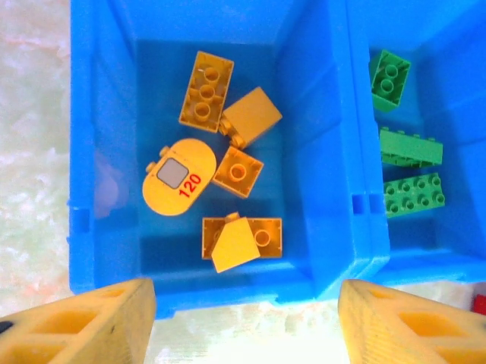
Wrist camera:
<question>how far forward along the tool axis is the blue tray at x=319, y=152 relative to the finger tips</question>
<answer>Still 11.2 cm.</answer>
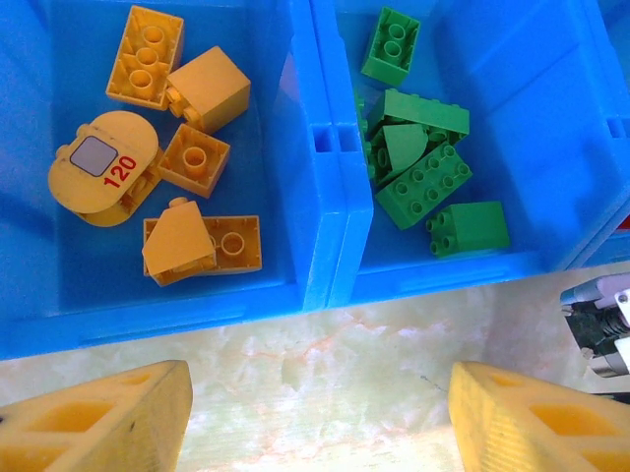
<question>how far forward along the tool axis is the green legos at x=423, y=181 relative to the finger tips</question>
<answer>Still 18.1 cm.</answer>
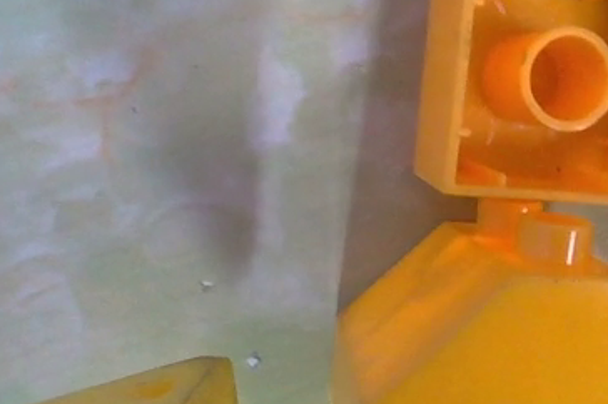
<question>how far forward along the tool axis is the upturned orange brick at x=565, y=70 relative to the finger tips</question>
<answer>Still 1.7 cm.</answer>
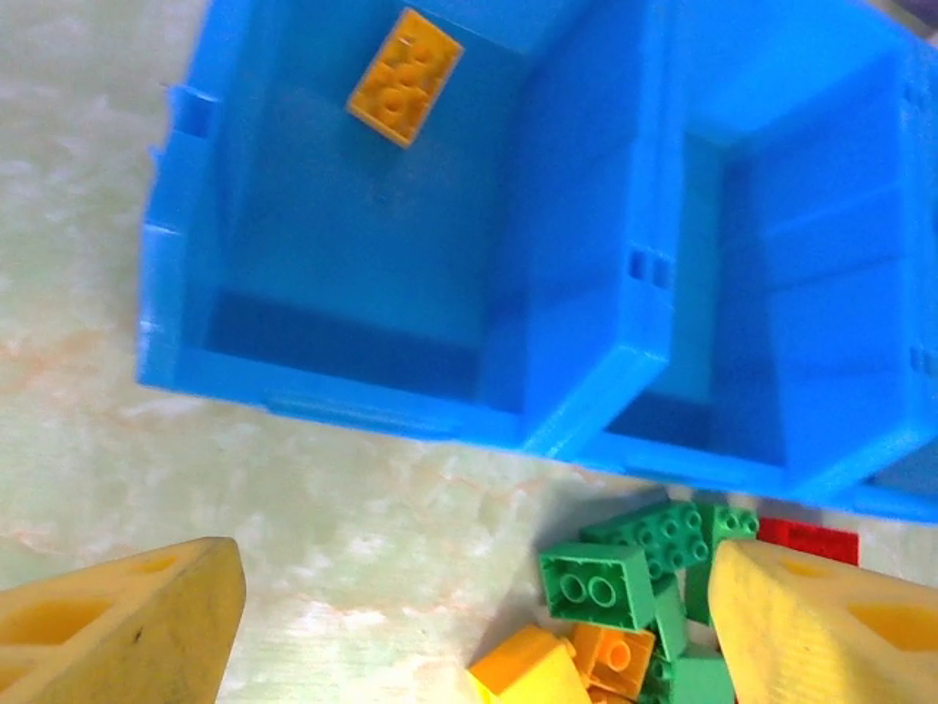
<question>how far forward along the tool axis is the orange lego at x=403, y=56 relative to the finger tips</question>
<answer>Still 24.3 cm.</answer>
